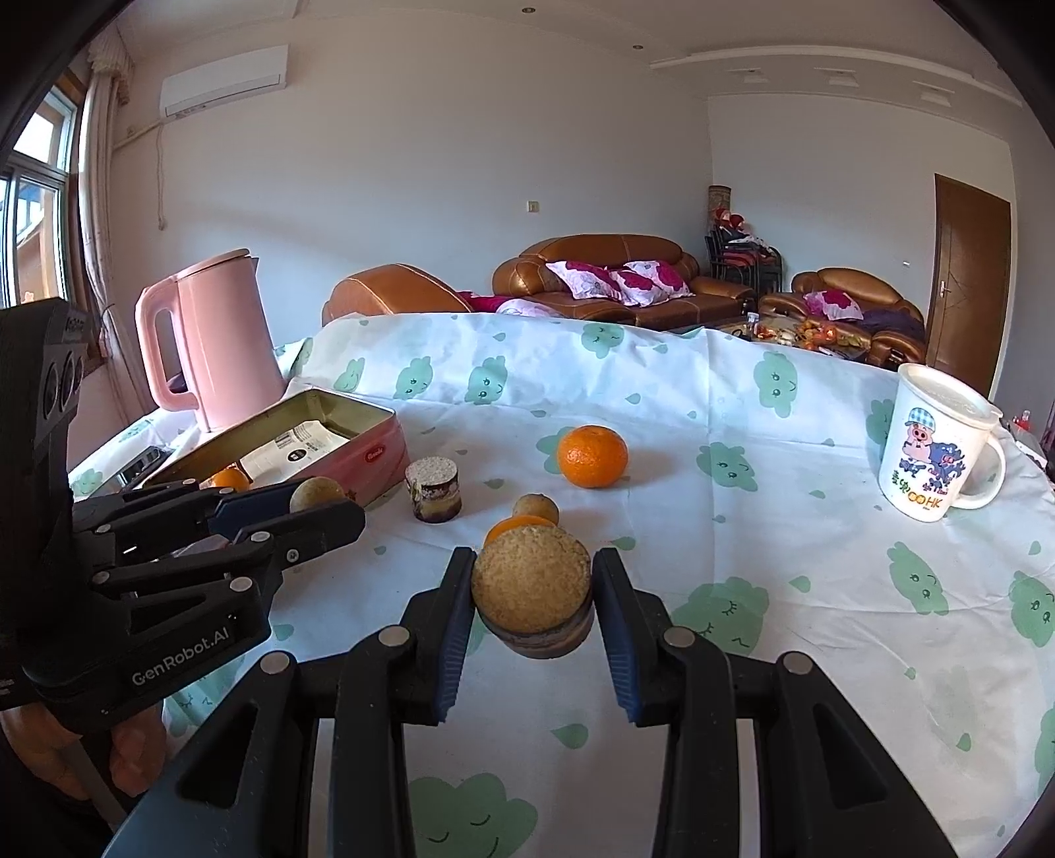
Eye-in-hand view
Drawing a vertical line through the pink kettle, how many of the orange at (591, 454) and the pink kettle lie strictly to its right in the picture: none or one?

one

If the only one of the pink kettle and the orange at (591, 454) left unmoved is the one nearest the lens, is the orange at (591, 454) left unmoved?

yes

Which side of centre would the pink kettle appear on in a copy of this photo wrongly mirrored left-to-right twice, left or right?

left

